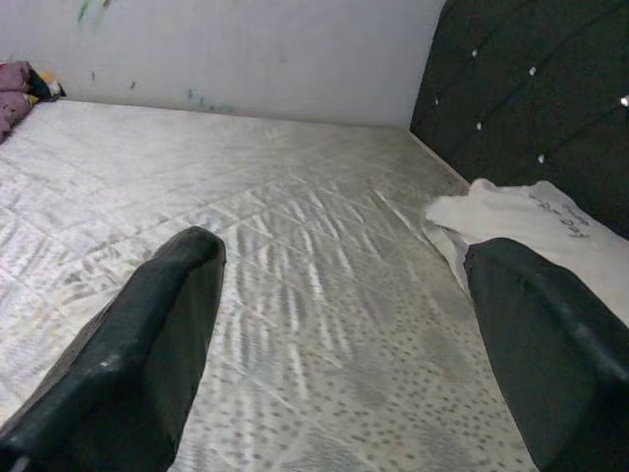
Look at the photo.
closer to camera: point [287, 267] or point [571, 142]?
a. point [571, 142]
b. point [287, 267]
b.
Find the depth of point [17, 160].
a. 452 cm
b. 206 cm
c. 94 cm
c.
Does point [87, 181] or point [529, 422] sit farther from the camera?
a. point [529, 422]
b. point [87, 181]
b.
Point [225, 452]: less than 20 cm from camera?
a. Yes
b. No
b.
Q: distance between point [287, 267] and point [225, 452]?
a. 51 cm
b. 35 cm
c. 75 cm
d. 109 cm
b.
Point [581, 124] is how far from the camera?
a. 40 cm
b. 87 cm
b.
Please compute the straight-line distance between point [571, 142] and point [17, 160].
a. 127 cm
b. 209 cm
a.
